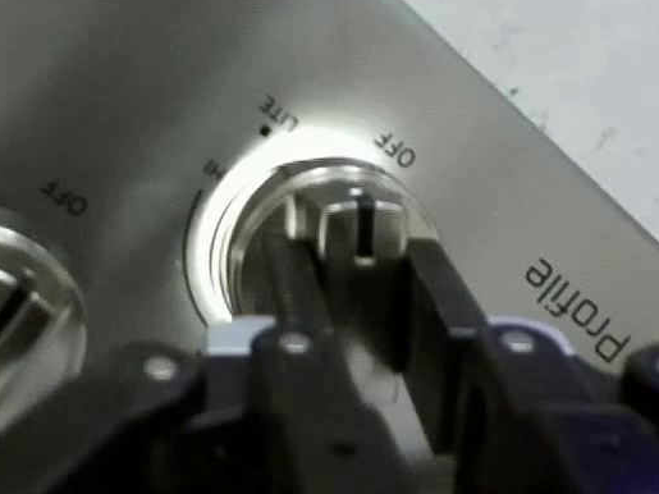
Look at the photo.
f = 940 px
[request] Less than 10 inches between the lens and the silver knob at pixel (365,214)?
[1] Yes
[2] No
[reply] 1
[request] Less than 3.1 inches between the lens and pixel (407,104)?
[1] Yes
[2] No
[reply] 2
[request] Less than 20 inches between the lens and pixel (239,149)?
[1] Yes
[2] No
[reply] 1
